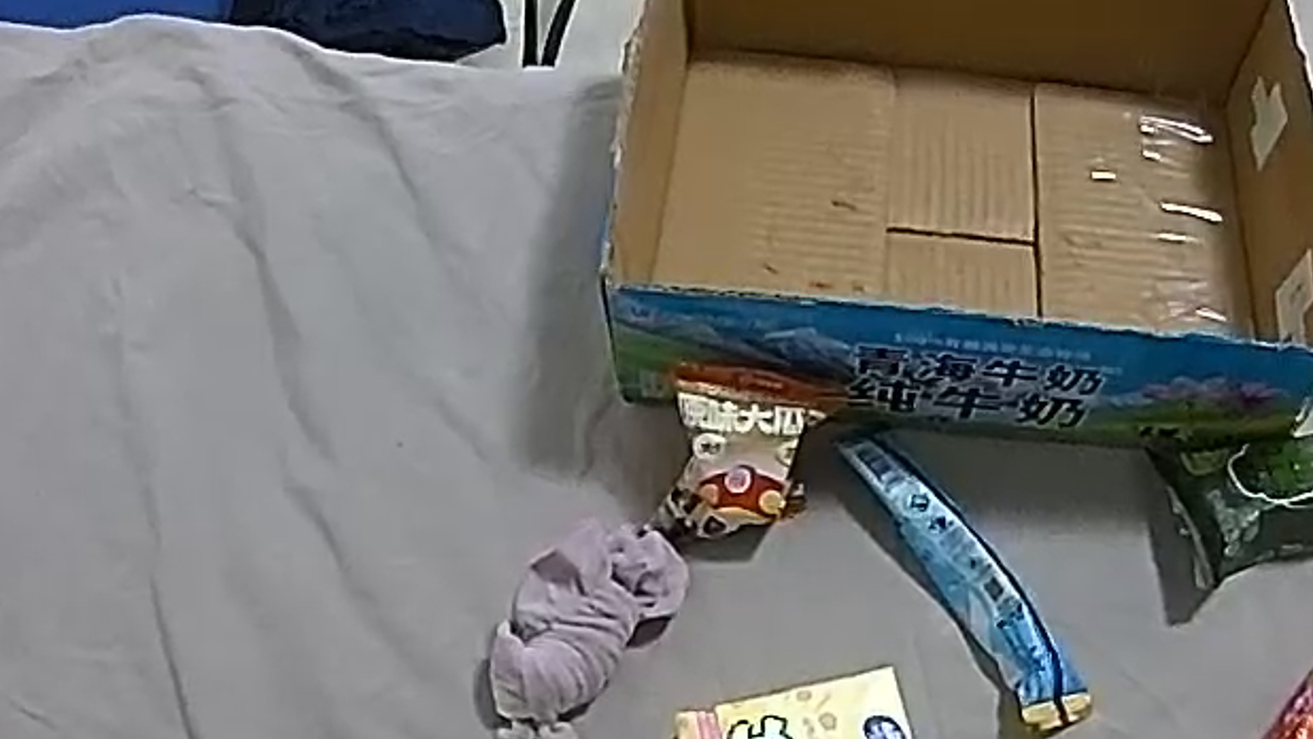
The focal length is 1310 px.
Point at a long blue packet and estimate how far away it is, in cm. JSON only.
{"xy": [963, 585], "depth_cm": 56.6}
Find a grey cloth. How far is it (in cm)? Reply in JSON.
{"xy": [137, 434], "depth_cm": 59.6}
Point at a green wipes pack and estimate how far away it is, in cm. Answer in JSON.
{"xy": [1286, 495], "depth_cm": 57.5}
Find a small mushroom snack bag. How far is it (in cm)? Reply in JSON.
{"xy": [738, 480], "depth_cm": 56.1}
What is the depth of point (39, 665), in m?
0.542
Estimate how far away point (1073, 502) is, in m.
0.589
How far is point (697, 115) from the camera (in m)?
0.681
